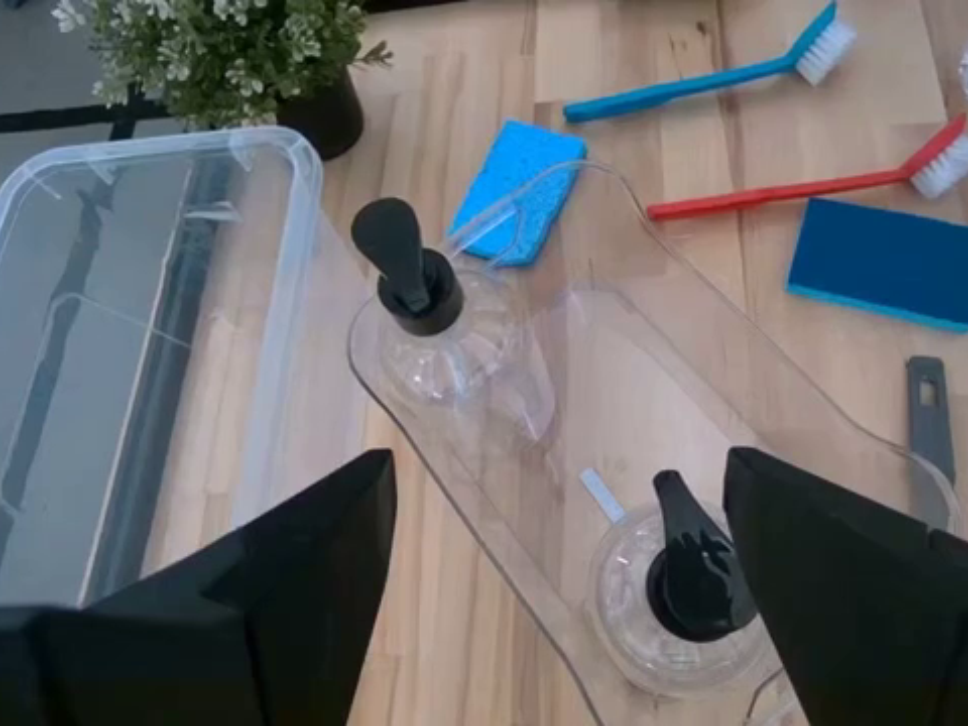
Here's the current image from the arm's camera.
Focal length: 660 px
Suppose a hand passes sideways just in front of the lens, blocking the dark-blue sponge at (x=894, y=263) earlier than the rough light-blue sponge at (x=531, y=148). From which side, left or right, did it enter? right
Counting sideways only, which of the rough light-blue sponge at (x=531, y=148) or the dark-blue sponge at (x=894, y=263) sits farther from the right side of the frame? the rough light-blue sponge
